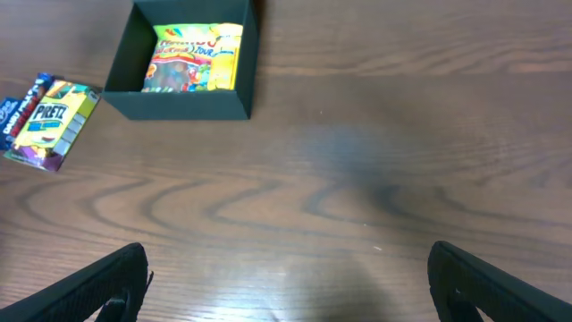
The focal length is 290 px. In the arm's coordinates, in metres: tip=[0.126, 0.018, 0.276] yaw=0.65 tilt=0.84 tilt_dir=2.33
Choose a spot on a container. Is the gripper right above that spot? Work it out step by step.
Container: at (179, 101)
Going straight down, the gripper lands at: (311, 278)
Offset right in the image: about -0.176 m
Offset up in the image: about 0.228 m
Image right, in the arm's axes = (cos(yaw), sin(yaw)) = (cos(0.65), sin(0.65)) = (0.796, 0.605)
Image up, in the arm's axes = (-sin(yaw), cos(yaw)) = (-0.605, 0.796)
Move = offset right * image right + offset up * image up = -0.176 * (0.796, 0.605) + 0.228 * (-0.605, 0.796) = (-0.278, 0.075) m
Goal = tip + move = (0.126, 0.018) + (-0.278, 0.075) = (-0.152, 0.093) m
Distance to move = sqrt((-0.278)^2 + 0.075^2) = 0.288 m
Lined up (within 0.02 m)? 0.288 >= 0.02, so no
